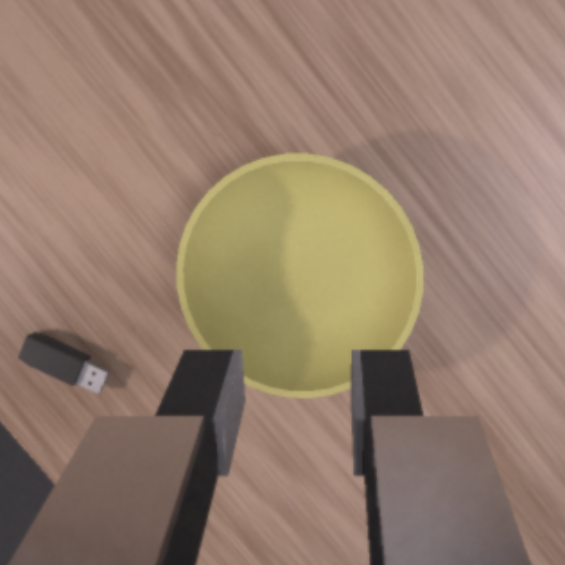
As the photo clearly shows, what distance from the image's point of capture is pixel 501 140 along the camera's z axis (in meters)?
0.23

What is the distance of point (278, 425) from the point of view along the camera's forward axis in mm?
280

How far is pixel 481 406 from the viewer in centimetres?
26.1

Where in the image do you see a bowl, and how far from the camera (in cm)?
[298,271], 25.8 cm

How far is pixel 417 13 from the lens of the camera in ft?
0.75

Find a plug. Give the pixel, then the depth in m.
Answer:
(63, 363), 0.281 m
